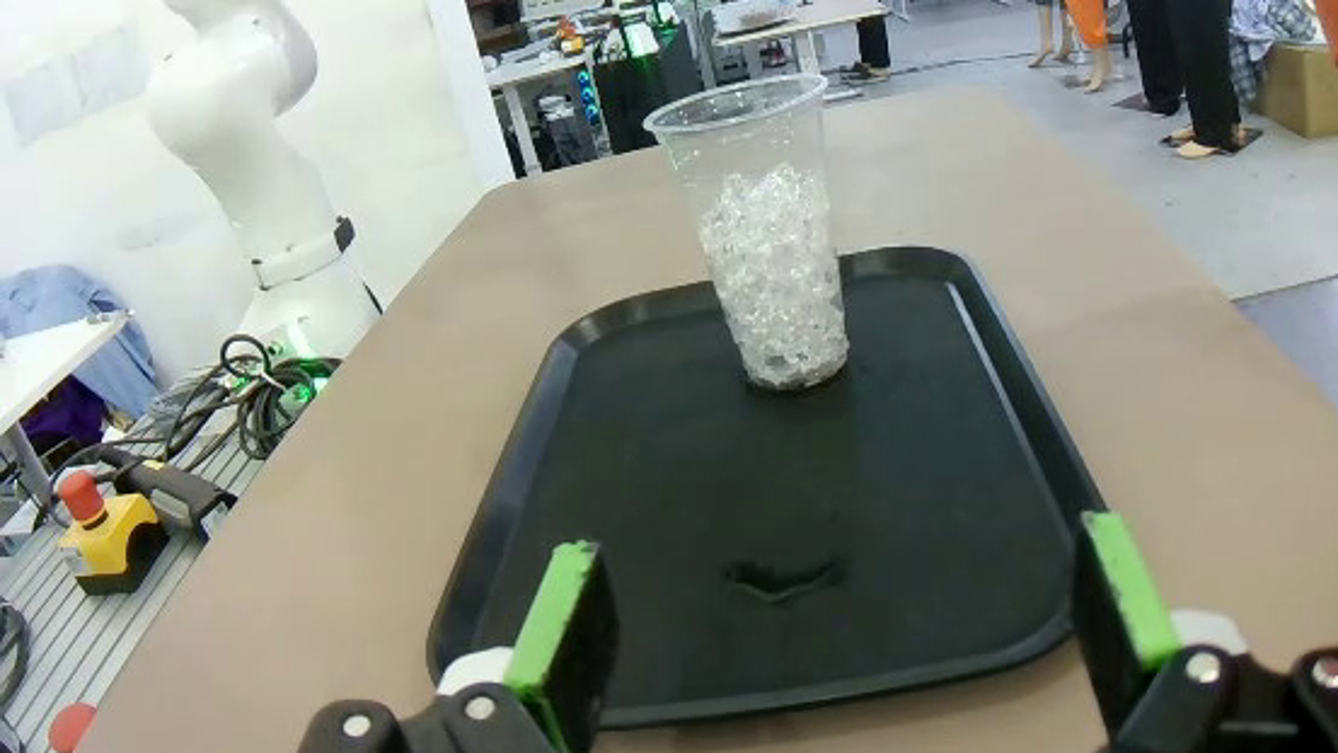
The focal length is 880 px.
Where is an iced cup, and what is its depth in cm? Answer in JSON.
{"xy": [770, 243], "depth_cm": 39.9}
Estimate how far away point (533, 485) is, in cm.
40.8
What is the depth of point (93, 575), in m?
0.579
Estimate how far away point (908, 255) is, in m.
0.523
